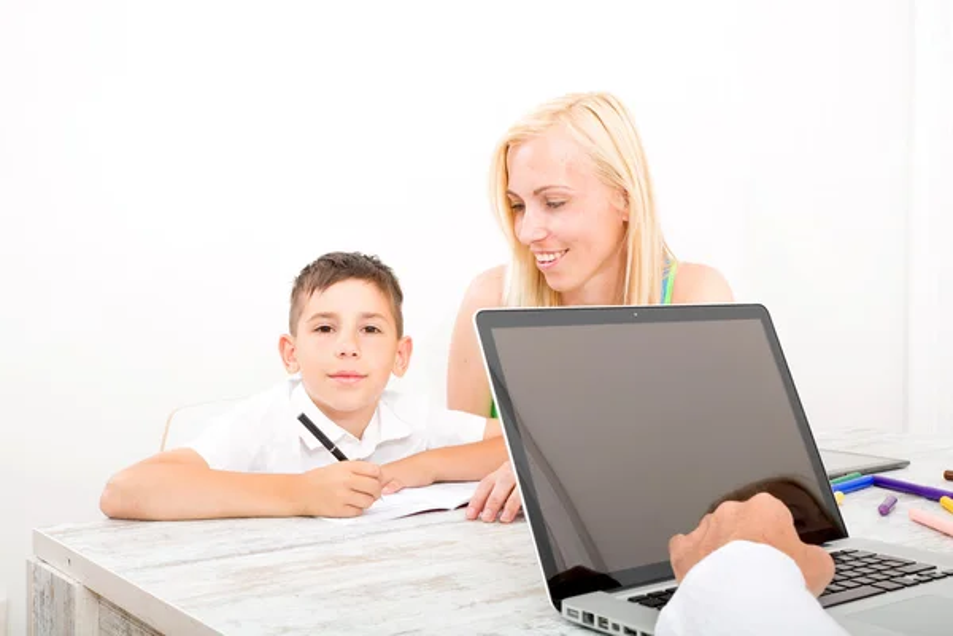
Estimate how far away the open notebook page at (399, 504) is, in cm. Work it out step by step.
Opposite edges: (322, 520), (472, 495)
Real size across the line of sight ≈ 16.6 cm
Size in pixels = √((472 - 322)² + (520 - 495)²) = 152 px
Focal length ≈ 960 px
Distance = focal length · real size / size in pixels = 960 · 16.6 / 152 = 104.8 cm
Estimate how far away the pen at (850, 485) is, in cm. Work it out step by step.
Opposite edges: (832, 490), (873, 479)
Real size across the line of sight ≈ 4.9 cm
Size in pixels = √((873 - 832)² + (490 - 479)²) = 42 px
Distance = focal length · real size / size in pixels = 960 · 4.9 / 42 = 112.0 cm
